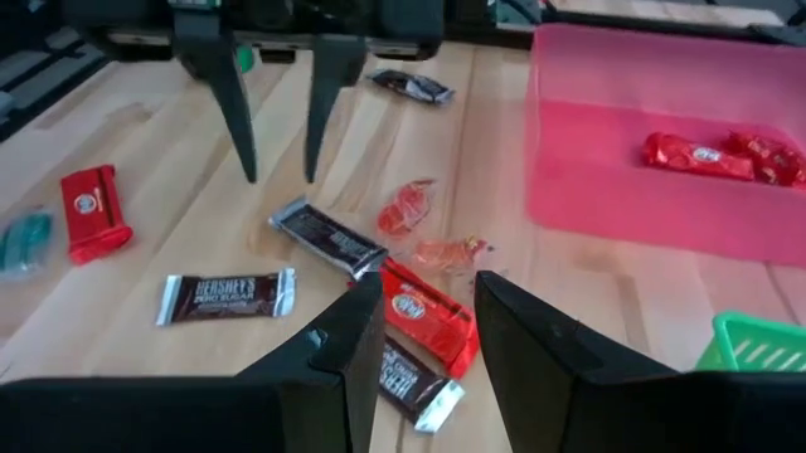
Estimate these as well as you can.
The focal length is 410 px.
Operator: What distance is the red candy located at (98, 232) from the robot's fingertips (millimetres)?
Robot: 257 mm
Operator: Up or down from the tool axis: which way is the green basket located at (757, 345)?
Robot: down
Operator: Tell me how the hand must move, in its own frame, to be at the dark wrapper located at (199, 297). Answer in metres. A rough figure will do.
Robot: left by 0.13 m / down by 0.07 m / forward by 0.11 m
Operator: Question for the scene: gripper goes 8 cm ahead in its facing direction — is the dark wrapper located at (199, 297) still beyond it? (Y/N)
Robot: Y
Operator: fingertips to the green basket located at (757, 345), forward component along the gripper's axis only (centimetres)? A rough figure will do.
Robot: 6 cm
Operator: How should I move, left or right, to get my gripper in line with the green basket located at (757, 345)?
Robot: right
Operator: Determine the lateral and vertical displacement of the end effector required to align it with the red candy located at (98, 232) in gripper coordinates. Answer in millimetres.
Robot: left by 206 mm / down by 41 mm
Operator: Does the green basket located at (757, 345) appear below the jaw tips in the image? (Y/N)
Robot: Y
